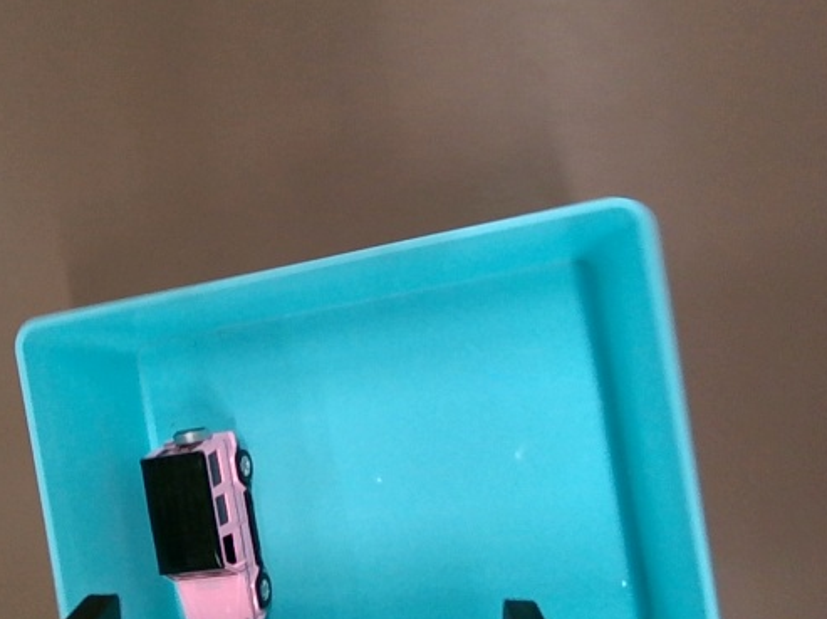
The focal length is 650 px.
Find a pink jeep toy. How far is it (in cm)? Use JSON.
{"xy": [197, 478], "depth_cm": 37.5}
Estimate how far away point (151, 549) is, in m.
0.41
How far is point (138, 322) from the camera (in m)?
0.37
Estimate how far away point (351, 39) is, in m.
0.40
